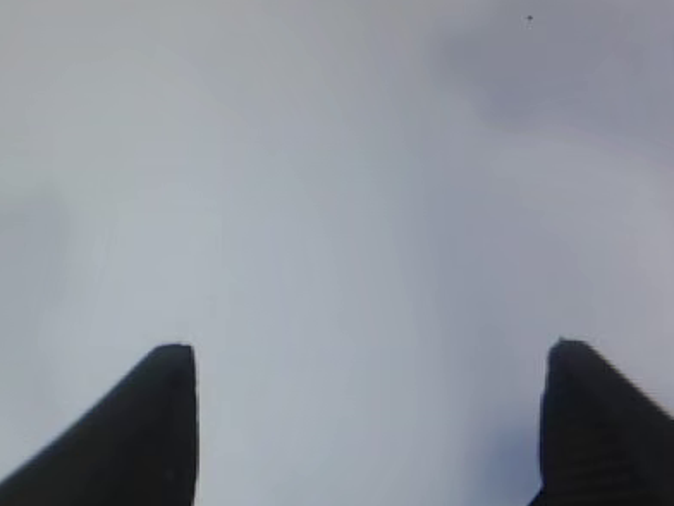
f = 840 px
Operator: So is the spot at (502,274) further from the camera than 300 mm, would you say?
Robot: Yes
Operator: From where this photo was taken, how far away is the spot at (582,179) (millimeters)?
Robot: It's about 385 mm away.
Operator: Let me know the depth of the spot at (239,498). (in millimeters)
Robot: I'd say 378 mm.
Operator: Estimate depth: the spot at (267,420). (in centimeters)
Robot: That's 38.0 cm.
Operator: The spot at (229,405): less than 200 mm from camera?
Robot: No
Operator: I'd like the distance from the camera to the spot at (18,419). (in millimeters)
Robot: It's about 382 mm away.
